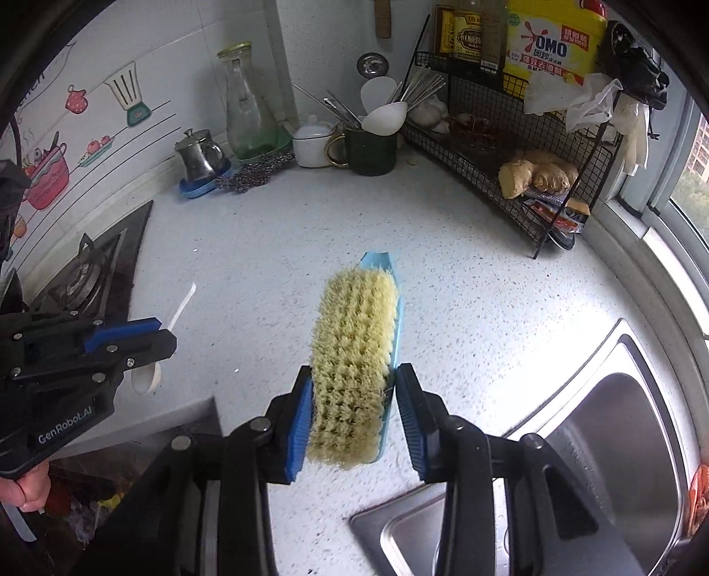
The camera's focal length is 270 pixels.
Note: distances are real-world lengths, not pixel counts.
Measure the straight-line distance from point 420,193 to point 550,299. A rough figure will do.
roughly 10 inches
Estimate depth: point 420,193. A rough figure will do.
roughly 15 inches
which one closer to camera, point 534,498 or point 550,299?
point 534,498
